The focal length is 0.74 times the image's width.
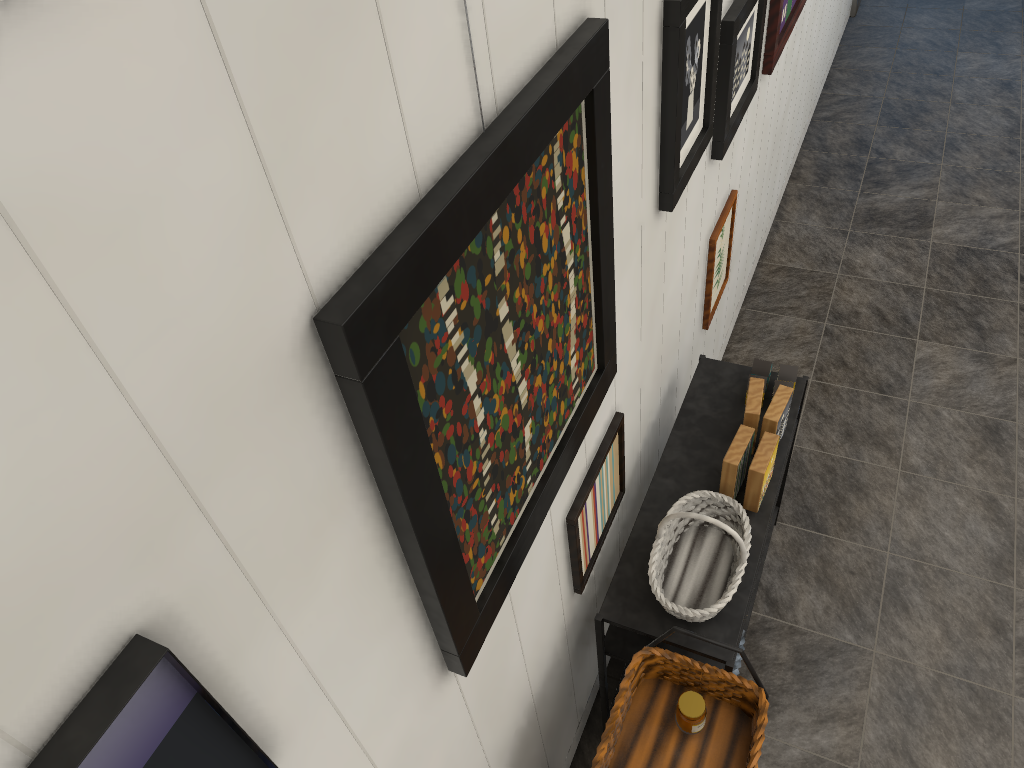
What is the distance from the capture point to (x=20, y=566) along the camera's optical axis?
1.665 ft

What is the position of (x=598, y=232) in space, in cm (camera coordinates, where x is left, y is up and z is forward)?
(-15.2, 26.7, 135.5)

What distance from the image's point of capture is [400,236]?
806 millimetres

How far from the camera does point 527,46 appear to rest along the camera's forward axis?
1020 millimetres

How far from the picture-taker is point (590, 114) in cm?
120.4

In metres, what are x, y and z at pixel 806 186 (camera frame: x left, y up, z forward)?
(-1.721, 1.154, 4.492)

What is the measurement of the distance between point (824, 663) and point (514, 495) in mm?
1751

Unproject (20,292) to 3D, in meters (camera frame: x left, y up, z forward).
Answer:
(0.298, 0.056, 0.466)

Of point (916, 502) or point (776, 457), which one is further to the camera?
point (916, 502)

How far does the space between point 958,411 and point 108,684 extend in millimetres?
3395

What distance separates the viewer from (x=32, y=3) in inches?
17.16

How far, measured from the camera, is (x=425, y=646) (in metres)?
1.15

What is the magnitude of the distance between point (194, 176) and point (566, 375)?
36.46 inches

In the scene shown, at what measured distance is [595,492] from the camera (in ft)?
6.08

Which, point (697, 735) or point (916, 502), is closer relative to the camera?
point (697, 735)

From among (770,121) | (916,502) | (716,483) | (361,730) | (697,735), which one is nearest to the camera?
(361,730)

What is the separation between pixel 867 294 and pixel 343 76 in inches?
142.40

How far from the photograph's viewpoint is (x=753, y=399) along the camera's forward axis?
6.915 ft

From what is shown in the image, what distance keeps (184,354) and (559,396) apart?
2.896ft

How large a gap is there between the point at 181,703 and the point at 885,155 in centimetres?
499.3

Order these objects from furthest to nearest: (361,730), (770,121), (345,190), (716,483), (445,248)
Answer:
(770,121), (716,483), (361,730), (445,248), (345,190)

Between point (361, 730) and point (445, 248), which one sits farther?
point (361, 730)

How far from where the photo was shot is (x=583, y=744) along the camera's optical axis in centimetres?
243.1
